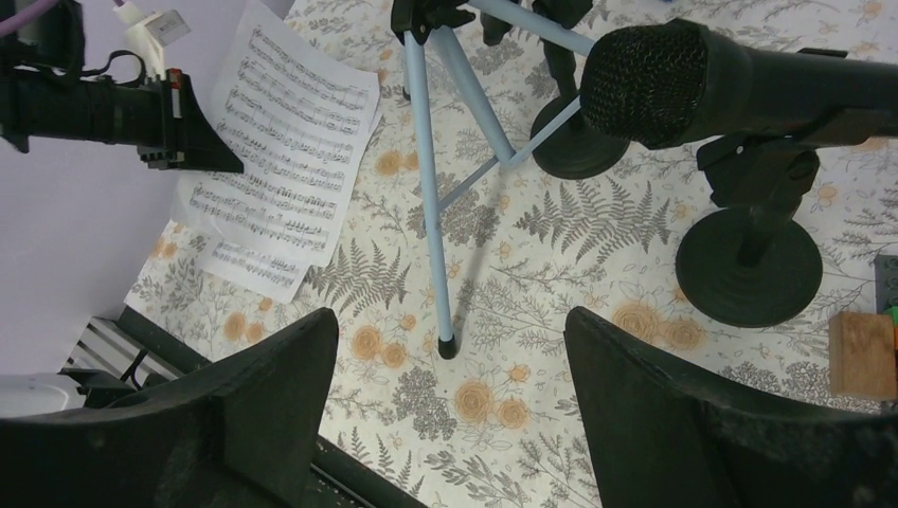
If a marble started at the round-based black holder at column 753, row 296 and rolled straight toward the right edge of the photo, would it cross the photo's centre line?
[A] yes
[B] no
B
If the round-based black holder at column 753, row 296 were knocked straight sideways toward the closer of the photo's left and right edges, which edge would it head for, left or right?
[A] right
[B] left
A
